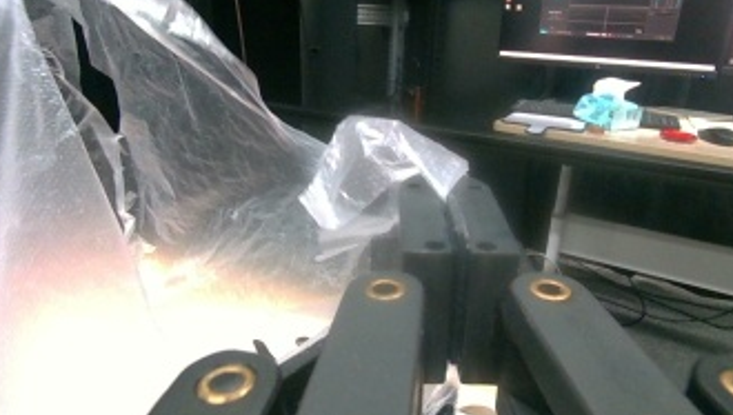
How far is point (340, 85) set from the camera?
5.326 ft

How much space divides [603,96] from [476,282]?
1259 mm

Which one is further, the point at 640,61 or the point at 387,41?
the point at 387,41

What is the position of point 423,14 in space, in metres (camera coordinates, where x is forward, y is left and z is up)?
(1.926, -0.231, 0.782)

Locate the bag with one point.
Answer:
(376, 167)

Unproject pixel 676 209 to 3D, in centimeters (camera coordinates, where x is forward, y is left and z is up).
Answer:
(142.4, -96.0, -0.7)

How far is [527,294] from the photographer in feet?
0.231

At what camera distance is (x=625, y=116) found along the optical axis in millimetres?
1119

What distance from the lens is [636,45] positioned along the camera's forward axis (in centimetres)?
127.7

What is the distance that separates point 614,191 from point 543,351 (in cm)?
162.8

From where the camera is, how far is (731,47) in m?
1.160

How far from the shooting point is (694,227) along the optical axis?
1.418 meters

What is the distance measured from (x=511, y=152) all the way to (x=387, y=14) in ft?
3.426

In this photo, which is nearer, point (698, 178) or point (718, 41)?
point (698, 178)

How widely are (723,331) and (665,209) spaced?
50.4cm

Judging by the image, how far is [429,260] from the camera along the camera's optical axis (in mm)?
80

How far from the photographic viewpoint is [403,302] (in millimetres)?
69
